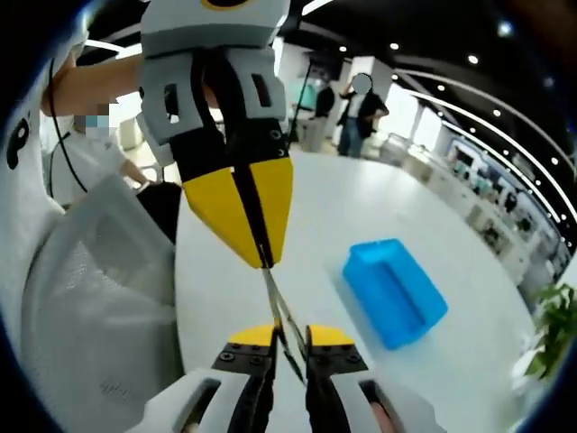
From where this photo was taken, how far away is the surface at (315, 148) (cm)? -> 217.8
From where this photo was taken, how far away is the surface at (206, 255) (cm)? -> 27.5
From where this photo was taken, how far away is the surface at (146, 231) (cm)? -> 22.1
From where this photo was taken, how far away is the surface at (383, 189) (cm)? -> 63.8
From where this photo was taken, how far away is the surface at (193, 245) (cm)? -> 28.4
